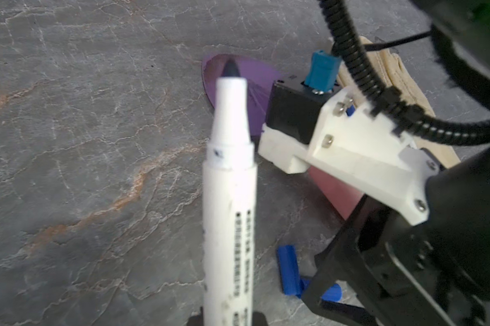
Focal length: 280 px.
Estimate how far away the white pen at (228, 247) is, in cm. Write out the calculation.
Actual span ~ 1.3 cm
Opposite edges: (203, 247), (254, 248)
Span in pixels = sqrt((254 - 203)**2 + (248 - 247)**2) = 51 px
Distance = focal length * actual span / span in pixels = 280 * 1.3 / 51 = 7.1 cm
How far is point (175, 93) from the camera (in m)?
0.252
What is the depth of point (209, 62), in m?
0.272
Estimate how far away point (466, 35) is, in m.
0.080
